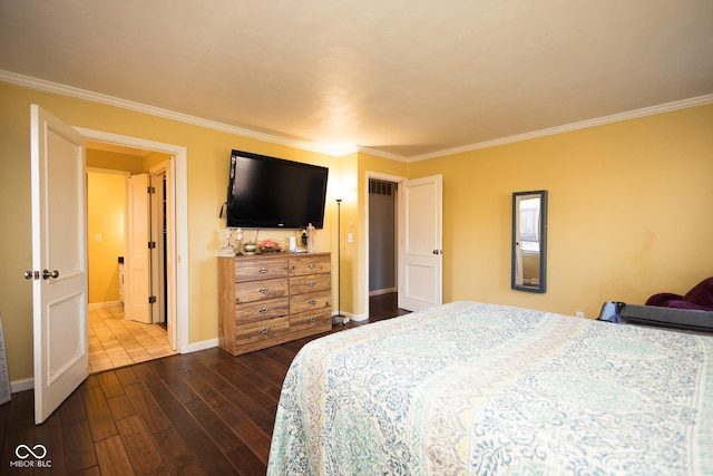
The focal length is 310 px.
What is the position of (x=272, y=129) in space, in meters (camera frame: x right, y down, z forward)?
(-1.02, -1.30, 3.80)

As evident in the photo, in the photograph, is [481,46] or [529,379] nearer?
[529,379]

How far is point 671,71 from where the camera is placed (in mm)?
2473

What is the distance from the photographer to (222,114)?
3314mm

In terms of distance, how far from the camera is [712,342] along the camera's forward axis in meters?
1.48

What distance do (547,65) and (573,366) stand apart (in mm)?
2217

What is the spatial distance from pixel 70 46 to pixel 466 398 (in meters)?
3.09

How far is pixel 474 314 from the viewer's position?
1983 millimetres

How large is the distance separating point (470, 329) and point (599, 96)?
2.71 meters

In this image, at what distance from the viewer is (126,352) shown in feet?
11.1

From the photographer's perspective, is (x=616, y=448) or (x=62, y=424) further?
(x=62, y=424)

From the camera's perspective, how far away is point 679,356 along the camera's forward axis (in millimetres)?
1298

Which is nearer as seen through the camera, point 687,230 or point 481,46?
point 481,46

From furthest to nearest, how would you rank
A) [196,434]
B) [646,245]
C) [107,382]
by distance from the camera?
[646,245]
[107,382]
[196,434]

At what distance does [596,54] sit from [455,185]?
256 centimetres

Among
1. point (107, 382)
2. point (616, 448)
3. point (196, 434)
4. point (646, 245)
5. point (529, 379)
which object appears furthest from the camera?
point (646, 245)

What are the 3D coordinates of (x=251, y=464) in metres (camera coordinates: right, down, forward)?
(-0.59, 1.26, 1.76)

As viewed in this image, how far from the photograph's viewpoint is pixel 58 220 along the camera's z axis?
2.34 m

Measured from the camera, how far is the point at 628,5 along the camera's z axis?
5.71 feet

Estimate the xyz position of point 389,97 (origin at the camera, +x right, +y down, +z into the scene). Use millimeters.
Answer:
(302, -1289, 2891)

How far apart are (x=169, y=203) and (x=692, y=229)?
17.3ft

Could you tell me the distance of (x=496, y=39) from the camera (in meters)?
2.05

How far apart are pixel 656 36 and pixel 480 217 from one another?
264cm
